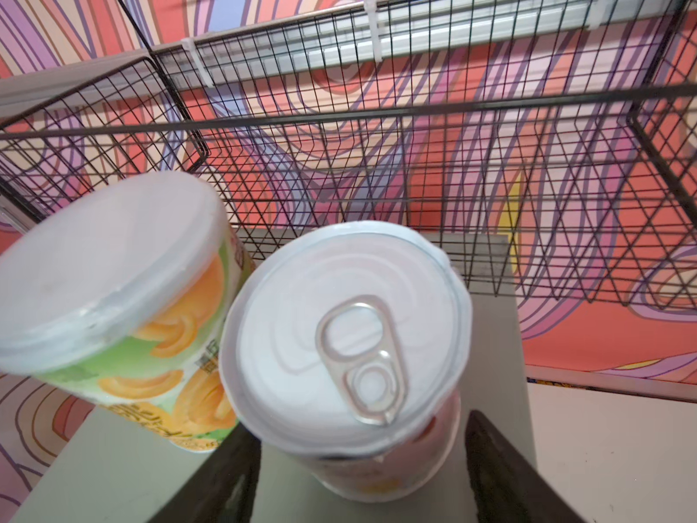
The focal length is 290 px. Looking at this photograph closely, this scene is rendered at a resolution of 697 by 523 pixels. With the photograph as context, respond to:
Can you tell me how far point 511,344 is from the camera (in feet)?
0.437

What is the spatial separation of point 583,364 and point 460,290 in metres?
0.513

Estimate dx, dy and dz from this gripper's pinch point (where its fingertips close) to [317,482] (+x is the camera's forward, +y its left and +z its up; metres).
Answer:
(0.021, 0.014, -0.031)

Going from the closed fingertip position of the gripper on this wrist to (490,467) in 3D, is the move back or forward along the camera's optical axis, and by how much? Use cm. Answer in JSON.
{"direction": "back", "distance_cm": 1.9}

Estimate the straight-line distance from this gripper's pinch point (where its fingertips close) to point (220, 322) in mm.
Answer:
55

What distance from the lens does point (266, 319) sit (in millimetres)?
93

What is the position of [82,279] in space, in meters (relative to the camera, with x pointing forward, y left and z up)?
(0.083, 0.073, -0.005)

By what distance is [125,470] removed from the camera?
0.135 meters

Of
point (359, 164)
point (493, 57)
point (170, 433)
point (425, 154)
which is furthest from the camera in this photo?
point (359, 164)

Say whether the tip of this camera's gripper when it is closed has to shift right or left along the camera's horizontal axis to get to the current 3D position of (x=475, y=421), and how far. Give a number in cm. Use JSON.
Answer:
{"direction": "right", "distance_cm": 3.6}

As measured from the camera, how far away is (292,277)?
0.333 ft

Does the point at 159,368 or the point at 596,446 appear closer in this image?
the point at 159,368

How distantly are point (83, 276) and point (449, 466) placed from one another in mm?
133

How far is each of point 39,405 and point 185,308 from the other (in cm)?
72.3

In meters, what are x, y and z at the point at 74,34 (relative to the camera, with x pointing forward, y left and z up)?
(0.307, 0.279, 0.218)

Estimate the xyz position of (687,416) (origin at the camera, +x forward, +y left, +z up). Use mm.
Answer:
(375, -450, -192)

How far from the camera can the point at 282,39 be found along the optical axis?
0.218 m

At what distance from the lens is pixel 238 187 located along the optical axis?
369 mm

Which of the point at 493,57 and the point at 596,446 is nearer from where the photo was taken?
the point at 493,57

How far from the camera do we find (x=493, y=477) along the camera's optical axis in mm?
75

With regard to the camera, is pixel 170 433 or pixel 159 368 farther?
pixel 170 433

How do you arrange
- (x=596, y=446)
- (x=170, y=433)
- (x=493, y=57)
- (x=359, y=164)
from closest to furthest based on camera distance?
1. (x=170, y=433)
2. (x=493, y=57)
3. (x=359, y=164)
4. (x=596, y=446)

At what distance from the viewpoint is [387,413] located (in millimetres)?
66

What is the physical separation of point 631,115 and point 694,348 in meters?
0.378

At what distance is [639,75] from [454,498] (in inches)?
10.40

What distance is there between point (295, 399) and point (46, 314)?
67 millimetres

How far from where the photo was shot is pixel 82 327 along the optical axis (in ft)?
0.247
